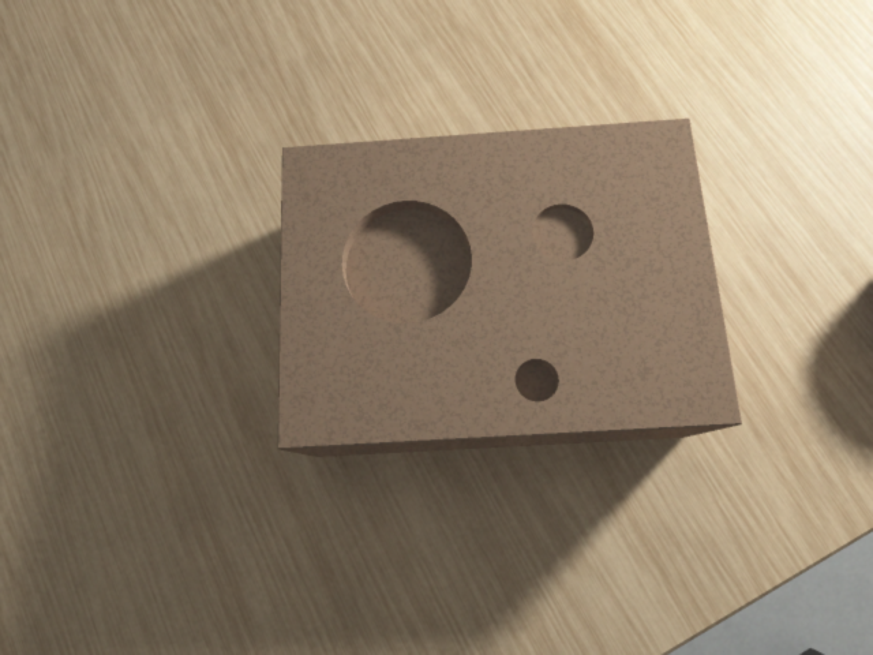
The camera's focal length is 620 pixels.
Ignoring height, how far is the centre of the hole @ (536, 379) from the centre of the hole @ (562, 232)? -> 6 cm.
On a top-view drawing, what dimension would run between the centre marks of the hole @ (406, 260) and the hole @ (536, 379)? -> 7 cm.
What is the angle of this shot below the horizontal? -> 75 degrees.
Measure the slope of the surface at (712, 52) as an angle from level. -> 0 degrees.
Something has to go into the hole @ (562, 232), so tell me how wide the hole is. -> 2 cm.
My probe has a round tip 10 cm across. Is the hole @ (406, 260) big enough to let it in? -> No.
